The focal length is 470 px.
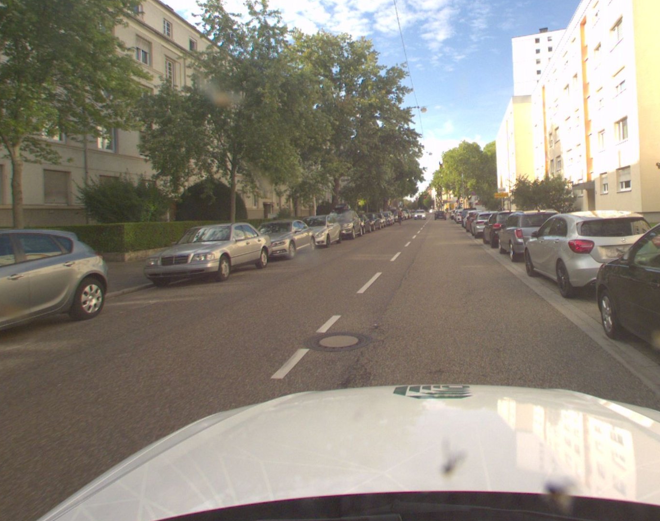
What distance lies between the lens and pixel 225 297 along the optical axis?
354 inches

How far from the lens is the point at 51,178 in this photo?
2545 centimetres

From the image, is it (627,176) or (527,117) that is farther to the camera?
(527,117)

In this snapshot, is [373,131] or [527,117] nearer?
[373,131]

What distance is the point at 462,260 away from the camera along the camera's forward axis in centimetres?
1399

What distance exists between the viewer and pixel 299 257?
17694 mm

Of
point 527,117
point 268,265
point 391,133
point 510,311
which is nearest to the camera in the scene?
point 510,311

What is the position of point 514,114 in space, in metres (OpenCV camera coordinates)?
(24.07, -18.70, 55.85)

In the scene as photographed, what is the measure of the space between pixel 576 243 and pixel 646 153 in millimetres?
18634

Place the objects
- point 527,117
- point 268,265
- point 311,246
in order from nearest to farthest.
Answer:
point 268,265
point 311,246
point 527,117

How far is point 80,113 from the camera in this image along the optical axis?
14858 millimetres

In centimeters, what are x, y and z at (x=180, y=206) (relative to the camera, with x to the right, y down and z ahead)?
(-835, -323, 2948)

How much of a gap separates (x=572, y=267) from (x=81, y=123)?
560 inches

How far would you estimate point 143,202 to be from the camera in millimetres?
23124

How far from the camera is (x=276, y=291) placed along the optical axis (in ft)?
30.6

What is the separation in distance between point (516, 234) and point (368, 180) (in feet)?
172

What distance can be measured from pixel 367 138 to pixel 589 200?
25.9 meters

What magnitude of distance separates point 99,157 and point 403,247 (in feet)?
60.0

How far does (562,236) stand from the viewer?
7.48 m

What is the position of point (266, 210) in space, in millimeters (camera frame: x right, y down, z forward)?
(-6474, -5635, 53502)

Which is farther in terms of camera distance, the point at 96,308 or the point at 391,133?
the point at 391,133

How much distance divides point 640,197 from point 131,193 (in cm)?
2448

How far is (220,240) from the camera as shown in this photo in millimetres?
12522
